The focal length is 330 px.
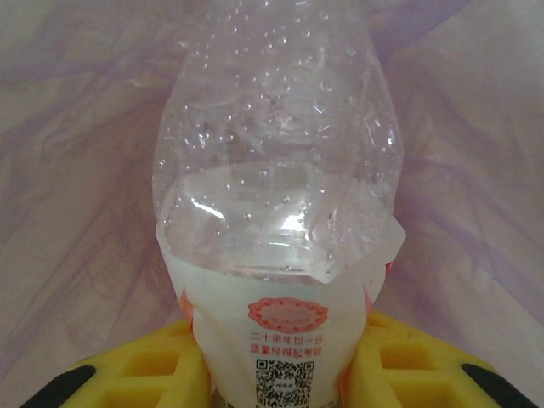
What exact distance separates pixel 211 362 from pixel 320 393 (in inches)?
0.89

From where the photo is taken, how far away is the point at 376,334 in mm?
75

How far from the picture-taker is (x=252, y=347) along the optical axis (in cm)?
6.1

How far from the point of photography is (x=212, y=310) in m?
0.06

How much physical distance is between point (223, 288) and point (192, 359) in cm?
1.7

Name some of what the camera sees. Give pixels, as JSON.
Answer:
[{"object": "pink-purple bag liner", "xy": [76, 170]}, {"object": "white-label bottle", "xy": [276, 255]}]

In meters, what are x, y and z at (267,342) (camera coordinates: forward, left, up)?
(0.060, 0.001, -0.025)

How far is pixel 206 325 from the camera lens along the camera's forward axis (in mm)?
65

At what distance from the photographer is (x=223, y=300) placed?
2.42 inches

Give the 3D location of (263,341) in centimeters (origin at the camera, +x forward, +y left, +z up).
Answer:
(6.0, 0.2, -2.5)

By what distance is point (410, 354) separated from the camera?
2.70 inches

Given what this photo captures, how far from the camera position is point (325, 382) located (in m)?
0.07

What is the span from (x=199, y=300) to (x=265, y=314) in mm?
15

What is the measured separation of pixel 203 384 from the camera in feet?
0.20
